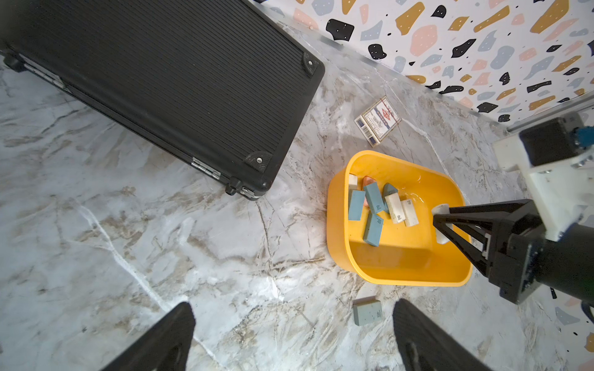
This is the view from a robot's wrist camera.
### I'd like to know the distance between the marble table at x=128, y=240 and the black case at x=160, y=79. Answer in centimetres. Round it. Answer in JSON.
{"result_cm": 16}

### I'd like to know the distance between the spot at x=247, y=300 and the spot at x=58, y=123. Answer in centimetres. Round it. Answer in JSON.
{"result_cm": 27}

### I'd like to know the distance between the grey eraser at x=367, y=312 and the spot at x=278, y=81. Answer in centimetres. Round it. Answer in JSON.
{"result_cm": 31}

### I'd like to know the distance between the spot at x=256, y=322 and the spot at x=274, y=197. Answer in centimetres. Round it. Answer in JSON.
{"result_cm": 14}

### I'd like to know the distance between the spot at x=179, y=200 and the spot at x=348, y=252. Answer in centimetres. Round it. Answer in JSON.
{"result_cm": 20}

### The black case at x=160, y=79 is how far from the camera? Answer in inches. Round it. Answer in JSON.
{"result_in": 8}

